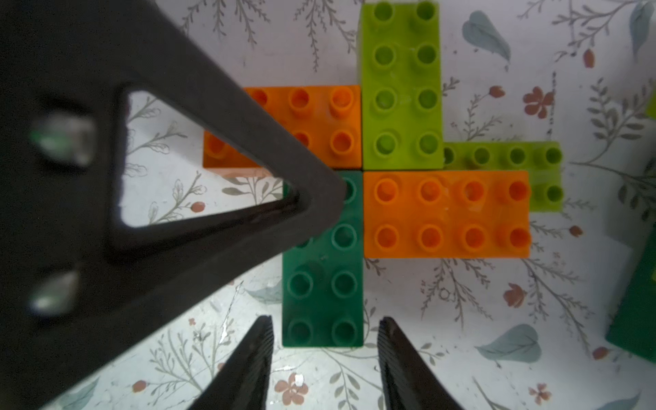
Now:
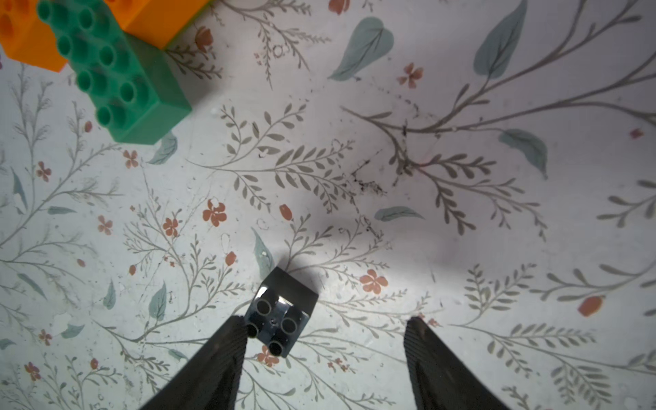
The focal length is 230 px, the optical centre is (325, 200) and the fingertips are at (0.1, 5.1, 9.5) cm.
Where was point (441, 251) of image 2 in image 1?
out of view
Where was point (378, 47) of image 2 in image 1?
[526, 353]
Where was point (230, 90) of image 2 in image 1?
[381, 291]
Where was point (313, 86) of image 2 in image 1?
[459, 344]
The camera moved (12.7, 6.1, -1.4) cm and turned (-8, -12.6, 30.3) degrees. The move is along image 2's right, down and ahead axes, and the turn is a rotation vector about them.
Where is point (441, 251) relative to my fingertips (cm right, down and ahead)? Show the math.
Same point in image 1: out of view, so can't triangulate
Estimated depth ≈ 12.3 cm
Right of the camera = (x - centre x) × depth / focal length = (441 - 325) × 12.3 / 230 = 6.2 cm
Down from the camera = (y - centre y) × depth / focal length = (251 - 200) × 12.3 / 230 = 2.7 cm
From the fingertips = (right, down, depth) - fingertips = (6.2, 2.7, 12.3) - (0.1, 5.1, 9.5) = (6.1, -2.4, 2.8) cm
Between the fingers? no
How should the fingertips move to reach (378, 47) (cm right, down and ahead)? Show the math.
Same point in image 1: (526, 353)
Lens distortion: small
Without the rotation = (526, 353) rotated by (8, 12.6, -30.3) degrees = (682, 188)
Shift in x = 682 - 378 = 304 px
Pixels from centre = 682 - 325 = 357 px
Depth = (focal length × move right - pixels from centre × move ahead) / shift = (230 × 12.7 - 357 × (-1.4)) / 304 = (2921 - (-499.8)) / 304 = 3420.8 / 304 = 11.3 cm
Right of the camera ≈ 2.6 cm
Down from the camera ≈ -7.1 cm
From the fingertips = (right, down, depth) - fingertips = (2.6, -7.1, 11.3) - (0.1, 5.1, 9.5) = (2.5, -12.2, 1.8) cm
Between the fingers? no
